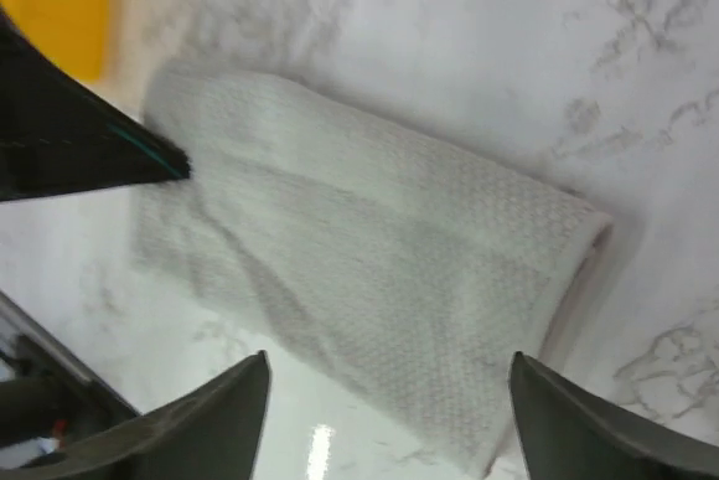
what is distance of the towel at (398, 259) to the camera
[A] 22 centimeters
[B] 39 centimeters
[C] 12 centimeters
[D] 7 centimeters
A
Where does the yellow tray at (67, 30) sit, left or right, with respect to the gripper?
[A] left
[B] right
A
depth of the yellow tray at (67, 30)
[A] 34 centimeters
[B] 65 centimeters
A
